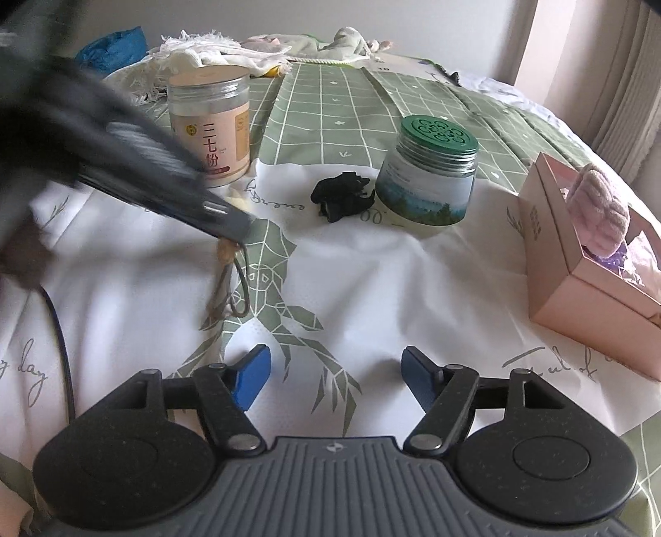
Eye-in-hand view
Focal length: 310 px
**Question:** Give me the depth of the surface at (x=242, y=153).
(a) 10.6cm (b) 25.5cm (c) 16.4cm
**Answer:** (b) 25.5cm

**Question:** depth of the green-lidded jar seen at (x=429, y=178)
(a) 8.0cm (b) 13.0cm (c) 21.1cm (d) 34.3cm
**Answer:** (c) 21.1cm

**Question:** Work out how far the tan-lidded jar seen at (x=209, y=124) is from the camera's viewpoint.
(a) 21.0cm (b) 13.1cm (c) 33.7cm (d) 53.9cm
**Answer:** (a) 21.0cm

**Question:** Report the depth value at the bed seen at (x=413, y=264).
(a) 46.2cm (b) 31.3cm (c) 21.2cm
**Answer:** (c) 21.2cm

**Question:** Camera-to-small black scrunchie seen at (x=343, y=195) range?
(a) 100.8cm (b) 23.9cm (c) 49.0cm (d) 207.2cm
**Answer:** (b) 23.9cm

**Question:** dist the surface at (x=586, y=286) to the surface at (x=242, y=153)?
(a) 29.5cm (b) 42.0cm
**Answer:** (a) 29.5cm

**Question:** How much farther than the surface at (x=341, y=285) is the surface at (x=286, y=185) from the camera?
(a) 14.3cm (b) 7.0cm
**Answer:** (b) 7.0cm

